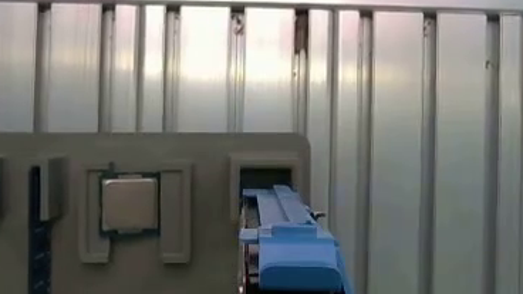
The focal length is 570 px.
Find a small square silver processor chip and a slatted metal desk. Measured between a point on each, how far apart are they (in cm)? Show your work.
Small square silver processor chip: at (130, 200), depth ~ 32.6 cm
Slatted metal desk: at (510, 200), depth ~ 34.8 cm
Difference in the image plane ~ 23.1 cm
Depth difference = 34.8 - 32.6 = 2.2 cm
Total distance = sqrt(difference in the image plane**2 + depth difference**2) = sqrt(23.1**2 + 2.2**2) = 23.2 cm
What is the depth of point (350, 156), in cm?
34.7
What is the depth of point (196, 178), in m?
0.334
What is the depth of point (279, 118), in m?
0.347
